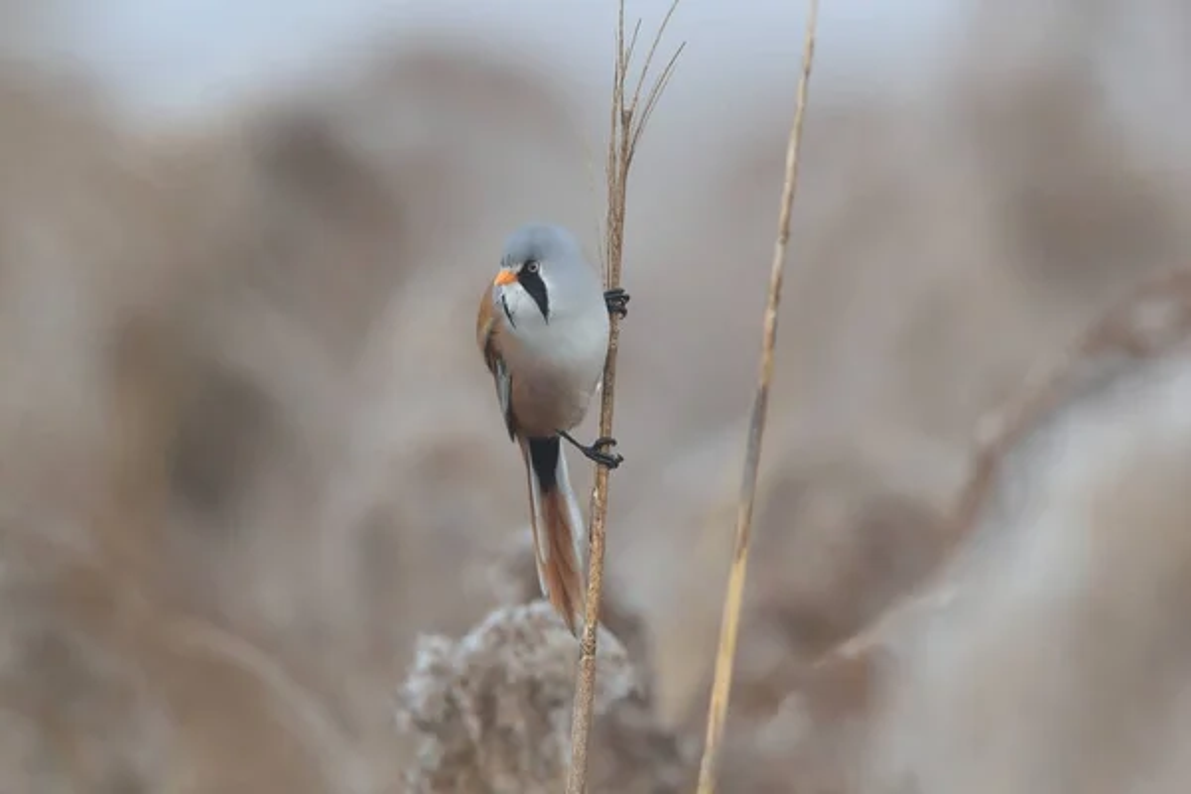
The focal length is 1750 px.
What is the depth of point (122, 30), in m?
0.879
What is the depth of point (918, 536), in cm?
83.1
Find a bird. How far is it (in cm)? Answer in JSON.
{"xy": [548, 386], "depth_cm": 63.4}
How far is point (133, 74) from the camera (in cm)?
87.8
